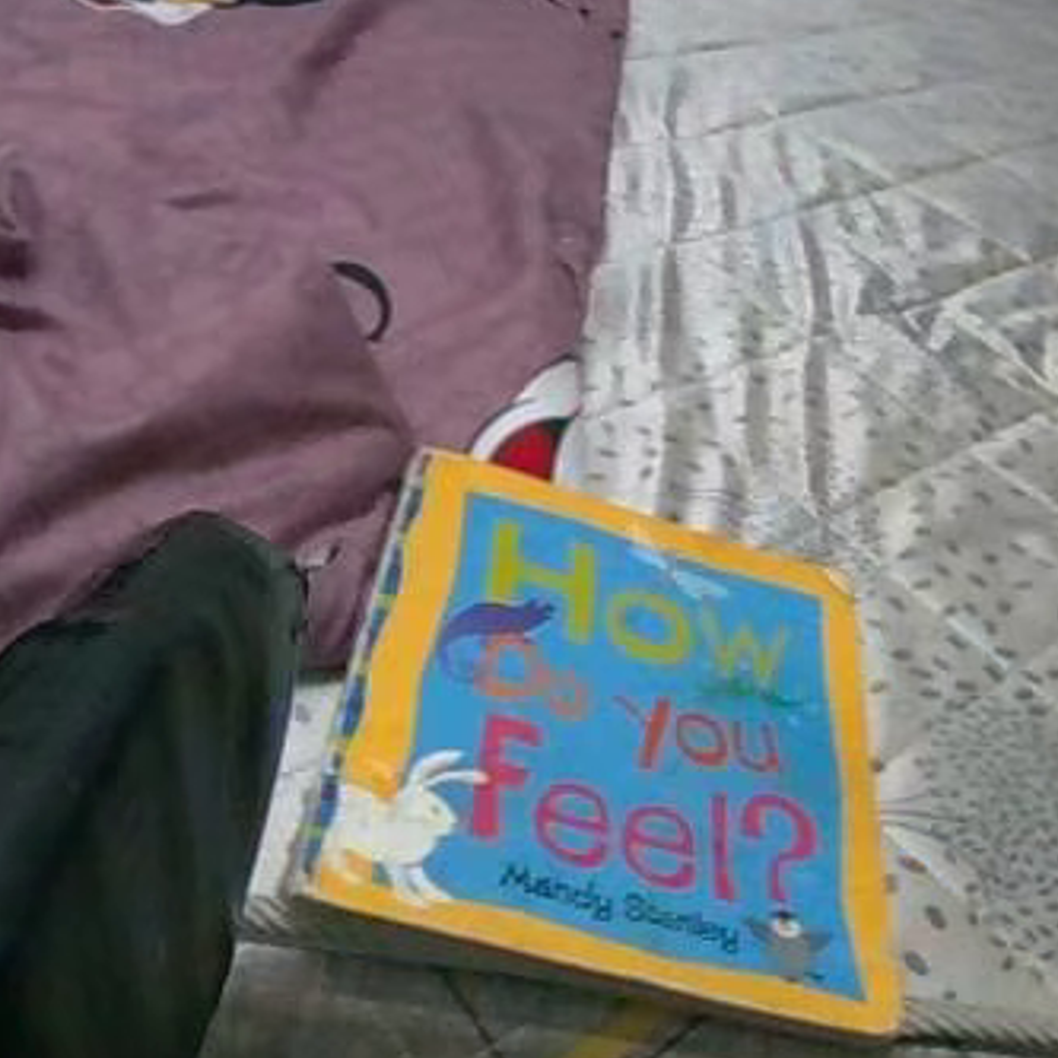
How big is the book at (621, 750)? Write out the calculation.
Physical size ≈ 16.5 cm
Edge pixels: (351, 671), (879, 827)
Size in pixels = √((879 - 351)² + (827 - 671)²) = 551 px
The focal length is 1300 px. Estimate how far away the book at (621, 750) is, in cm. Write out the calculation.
Depth = focal length × physical size / size in pixels = 1300 × 16.5 / 551 = 38.9 cm
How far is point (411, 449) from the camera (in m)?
0.451
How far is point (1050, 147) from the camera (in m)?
0.869
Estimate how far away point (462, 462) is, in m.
0.455
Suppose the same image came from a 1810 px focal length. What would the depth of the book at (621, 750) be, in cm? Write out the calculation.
Depth = focal length × physical size / size in pixels = 1810 × 16.5 / 551 = 54.2 cm
